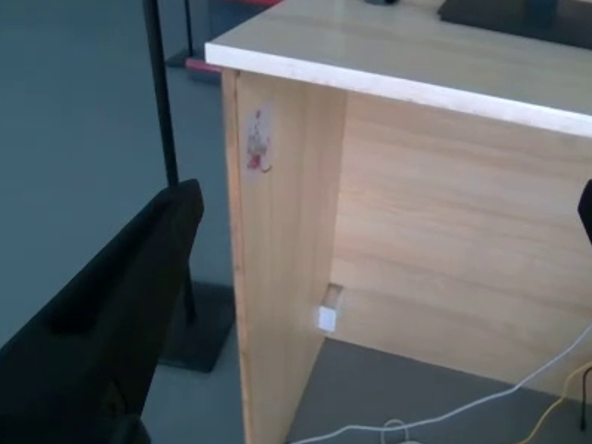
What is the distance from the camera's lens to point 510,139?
0.85 m

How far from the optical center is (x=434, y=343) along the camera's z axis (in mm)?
1212

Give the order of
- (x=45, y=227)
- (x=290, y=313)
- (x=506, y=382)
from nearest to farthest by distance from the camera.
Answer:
(x=290, y=313) < (x=506, y=382) < (x=45, y=227)

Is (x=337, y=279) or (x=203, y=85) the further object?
(x=203, y=85)

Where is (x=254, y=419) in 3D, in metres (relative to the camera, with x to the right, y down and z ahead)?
(-0.072, 0.350, 0.888)

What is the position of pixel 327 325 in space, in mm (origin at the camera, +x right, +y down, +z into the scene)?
(78, 253, 1199)

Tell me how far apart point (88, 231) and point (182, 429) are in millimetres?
822

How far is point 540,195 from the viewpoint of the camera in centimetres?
89.6

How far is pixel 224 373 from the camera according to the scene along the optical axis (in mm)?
1310

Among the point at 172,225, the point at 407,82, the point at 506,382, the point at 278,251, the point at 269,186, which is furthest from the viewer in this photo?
the point at 506,382

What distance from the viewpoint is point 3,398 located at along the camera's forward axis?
2.83 inches

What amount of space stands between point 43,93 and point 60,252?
975 mm

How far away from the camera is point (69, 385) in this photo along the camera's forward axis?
7.5cm

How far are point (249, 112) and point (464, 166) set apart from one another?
0.53 meters

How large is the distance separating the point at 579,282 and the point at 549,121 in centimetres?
73.8

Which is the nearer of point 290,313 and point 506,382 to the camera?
point 290,313

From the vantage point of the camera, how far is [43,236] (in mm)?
1752

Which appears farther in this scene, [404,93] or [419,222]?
[419,222]

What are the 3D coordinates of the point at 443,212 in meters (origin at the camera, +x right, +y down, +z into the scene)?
(0.306, -0.020, 0.986)

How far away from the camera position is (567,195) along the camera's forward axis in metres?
0.88

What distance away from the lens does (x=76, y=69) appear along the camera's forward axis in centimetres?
242.5

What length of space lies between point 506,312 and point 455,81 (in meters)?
0.82

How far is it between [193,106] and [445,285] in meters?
1.57
